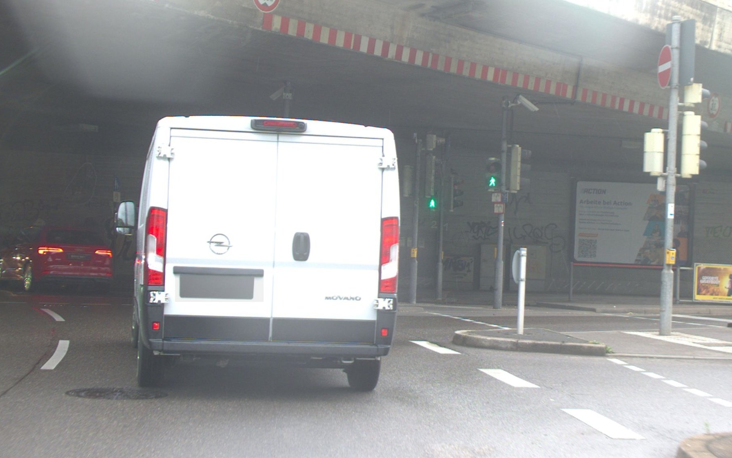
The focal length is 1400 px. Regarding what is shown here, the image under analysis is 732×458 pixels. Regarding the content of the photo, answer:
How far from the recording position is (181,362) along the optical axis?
1051 centimetres

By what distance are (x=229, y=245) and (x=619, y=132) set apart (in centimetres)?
2457

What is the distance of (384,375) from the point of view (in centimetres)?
1088

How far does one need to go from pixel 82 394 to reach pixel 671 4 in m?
15.9

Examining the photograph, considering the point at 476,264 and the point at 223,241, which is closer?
the point at 223,241

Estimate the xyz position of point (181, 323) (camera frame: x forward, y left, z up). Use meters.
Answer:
(10.39, 1.37, -0.69)

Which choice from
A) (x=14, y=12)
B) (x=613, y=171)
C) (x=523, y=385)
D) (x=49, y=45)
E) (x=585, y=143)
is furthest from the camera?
(x=613, y=171)

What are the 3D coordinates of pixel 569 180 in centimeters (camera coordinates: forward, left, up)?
(4461, -649, 154)

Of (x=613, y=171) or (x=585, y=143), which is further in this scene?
(x=613, y=171)

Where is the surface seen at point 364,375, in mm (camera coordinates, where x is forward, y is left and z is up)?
(11318, 15, -1175)

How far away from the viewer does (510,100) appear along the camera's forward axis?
28.0m

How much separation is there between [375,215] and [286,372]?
167 centimetres

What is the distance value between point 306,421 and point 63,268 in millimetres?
18833

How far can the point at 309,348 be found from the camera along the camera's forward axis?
10637 millimetres

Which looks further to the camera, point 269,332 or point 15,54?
point 15,54

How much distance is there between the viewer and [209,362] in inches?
408

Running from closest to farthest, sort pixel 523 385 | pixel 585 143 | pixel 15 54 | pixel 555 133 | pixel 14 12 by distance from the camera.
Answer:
pixel 523 385, pixel 14 12, pixel 15 54, pixel 555 133, pixel 585 143

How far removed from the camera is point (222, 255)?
1046cm

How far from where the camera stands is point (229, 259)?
10.5 meters

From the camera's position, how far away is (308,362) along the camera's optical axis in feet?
34.8

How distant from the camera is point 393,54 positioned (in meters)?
22.7

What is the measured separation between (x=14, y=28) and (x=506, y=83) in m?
8.64

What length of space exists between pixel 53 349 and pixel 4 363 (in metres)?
1.57
